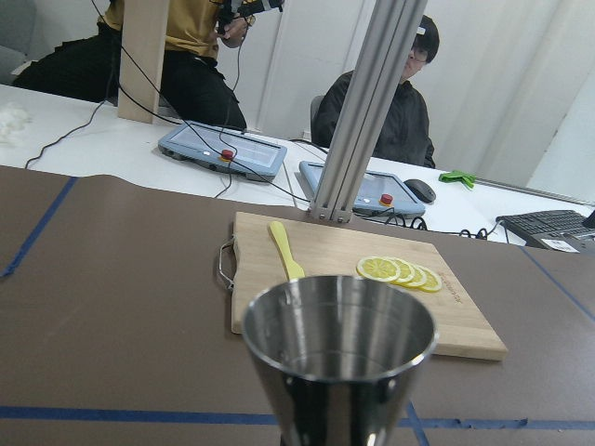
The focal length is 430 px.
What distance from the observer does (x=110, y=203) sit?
0.603 m

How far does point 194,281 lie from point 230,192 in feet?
1.558

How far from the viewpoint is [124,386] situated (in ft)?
1.189

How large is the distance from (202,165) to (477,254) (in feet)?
2.113

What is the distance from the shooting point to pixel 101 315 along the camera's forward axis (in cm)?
42.4

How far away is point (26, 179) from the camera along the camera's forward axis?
0.601 meters

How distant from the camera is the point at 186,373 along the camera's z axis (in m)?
0.391

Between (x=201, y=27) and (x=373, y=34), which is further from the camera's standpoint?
(x=201, y=27)

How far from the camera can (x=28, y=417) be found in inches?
12.57

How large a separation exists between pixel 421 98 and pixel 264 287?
1.479 meters

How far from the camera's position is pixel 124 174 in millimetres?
914

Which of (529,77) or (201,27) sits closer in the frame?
(201,27)

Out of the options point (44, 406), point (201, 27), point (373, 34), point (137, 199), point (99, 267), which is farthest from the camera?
point (201, 27)

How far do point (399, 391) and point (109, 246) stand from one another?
427 mm

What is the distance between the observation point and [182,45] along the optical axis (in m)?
1.490

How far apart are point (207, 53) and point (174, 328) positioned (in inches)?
54.25

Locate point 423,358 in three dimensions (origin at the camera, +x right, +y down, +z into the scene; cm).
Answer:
(5.8, 6.2, 20.1)

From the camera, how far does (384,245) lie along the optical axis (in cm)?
66.2

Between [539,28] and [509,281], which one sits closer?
[509,281]

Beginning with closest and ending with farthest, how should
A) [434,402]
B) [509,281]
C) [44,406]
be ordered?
[44,406]
[434,402]
[509,281]

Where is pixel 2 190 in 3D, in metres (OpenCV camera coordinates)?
(-0.388, -0.045, 0.564)

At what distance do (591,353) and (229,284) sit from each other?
1.637 feet

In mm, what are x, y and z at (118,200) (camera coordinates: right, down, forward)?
(-255, -36, 615)
